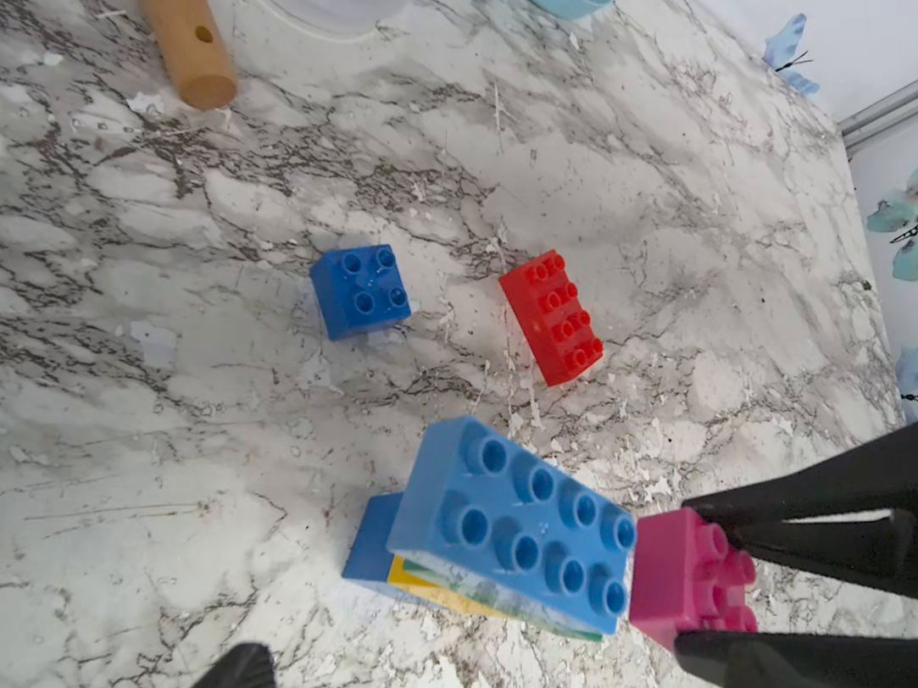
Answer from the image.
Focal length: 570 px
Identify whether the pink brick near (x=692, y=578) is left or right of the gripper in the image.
Right.

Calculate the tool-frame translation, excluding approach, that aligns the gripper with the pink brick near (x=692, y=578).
1.9 in right and 0.9 in down.

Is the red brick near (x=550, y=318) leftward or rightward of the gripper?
Right.

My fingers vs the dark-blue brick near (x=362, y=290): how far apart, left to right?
2.2 in left.

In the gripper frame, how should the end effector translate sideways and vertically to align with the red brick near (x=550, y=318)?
1.2 in right and 1.6 in down.

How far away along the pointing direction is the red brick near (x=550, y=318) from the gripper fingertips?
8.6 in.

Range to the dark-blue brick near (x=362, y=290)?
9.3 in.

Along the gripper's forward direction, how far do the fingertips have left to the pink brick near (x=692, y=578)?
1.5 in.

